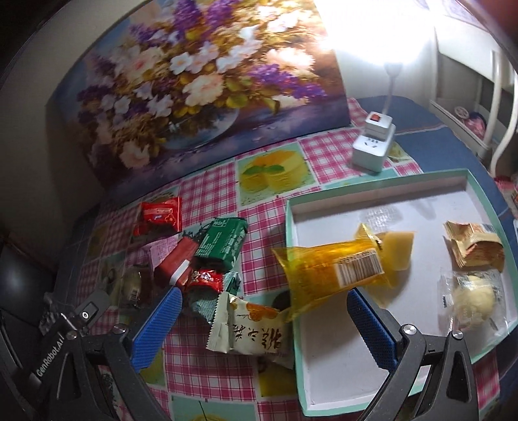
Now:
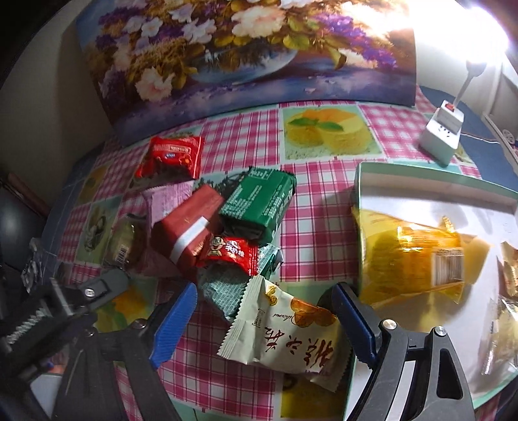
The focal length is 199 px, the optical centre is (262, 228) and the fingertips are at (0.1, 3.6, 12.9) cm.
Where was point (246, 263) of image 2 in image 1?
[215, 285]
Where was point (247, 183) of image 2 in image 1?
[212, 231]
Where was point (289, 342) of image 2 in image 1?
[249, 332]
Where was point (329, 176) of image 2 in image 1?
[273, 213]
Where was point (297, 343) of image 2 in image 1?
[255, 332]
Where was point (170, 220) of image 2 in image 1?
[164, 264]
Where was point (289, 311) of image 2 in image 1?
[246, 311]
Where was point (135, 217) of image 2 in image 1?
[139, 266]
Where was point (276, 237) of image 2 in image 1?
[236, 265]
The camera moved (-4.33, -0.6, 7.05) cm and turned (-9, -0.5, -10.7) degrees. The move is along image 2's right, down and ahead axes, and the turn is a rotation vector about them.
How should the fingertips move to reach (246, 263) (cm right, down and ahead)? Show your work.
Same point in image 1: (215, 285)
Lens distortion: too large to triangulate
Depth by eye ≈ 13.2 cm
Right of the camera = (x - centre x) × depth / focal length = (246 - 262) × 13.2 / 199 = -1.1 cm
Down from the camera = (y - centre y) × depth / focal length = (263 - 228) × 13.2 / 199 = 2.3 cm
Offset = (right, down, depth) - fingertips = (-1.1, 2.3, 13.2) - (0.1, 3.6, 12.9) = (-1.2, -1.3, 0.3) cm
Between the fingers? maybe
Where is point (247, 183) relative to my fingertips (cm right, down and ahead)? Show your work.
Same point in image 1: (212, 231)
Lens distortion: small
With the camera's turn undone = (212, 231) rotated by (9, 0.5, 10.7) degrees = (216, 190)
Disparity in x = 216 - 247 = -31 px
Pixels from centre = 216 - 262 = -46 px
Depth = (focal length × move right - pixels from centre × move ahead) / disparity = (199 × (-4.33) - (-46) × 7.05) / (-31) = (-861.67 - (-324.3)) / (-31) = -537.37 / (-31) = 17.3 cm
Right of the camera = (x - centre x) × depth / focal length = (247 - 262) × 17.3 / 199 = -1.3 cm
Down from the camera = (y - centre y) × depth / focal length = (183 - 228) × 17.3 / 199 = -3.9 cm
Offset = (right, down, depth) - fingertips = (-1.3, -3.9, 17.3) - (0.1, 3.6, 12.9) = (-1.4, -7.5, 4.4) cm
Between the fingers? no
